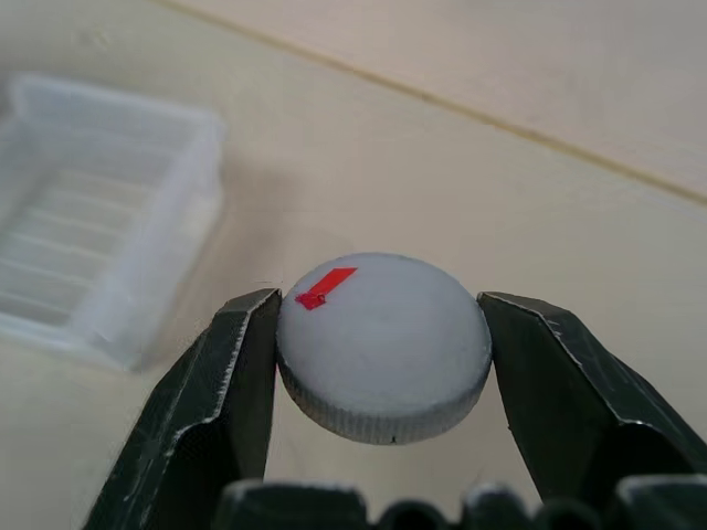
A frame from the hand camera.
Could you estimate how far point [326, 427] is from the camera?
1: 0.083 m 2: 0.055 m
1
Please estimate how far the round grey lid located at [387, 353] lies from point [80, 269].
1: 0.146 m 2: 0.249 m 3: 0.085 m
1
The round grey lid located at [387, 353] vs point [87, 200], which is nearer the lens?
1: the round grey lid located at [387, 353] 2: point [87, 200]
1
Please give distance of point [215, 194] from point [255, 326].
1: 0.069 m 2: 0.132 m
2
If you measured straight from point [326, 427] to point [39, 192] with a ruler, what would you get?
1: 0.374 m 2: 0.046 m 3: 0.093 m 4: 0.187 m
4
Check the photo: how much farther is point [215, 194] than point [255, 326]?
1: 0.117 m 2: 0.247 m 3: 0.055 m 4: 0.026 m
1
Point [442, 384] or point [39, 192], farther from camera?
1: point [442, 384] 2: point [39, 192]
2
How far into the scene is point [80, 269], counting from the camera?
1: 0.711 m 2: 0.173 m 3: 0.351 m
2
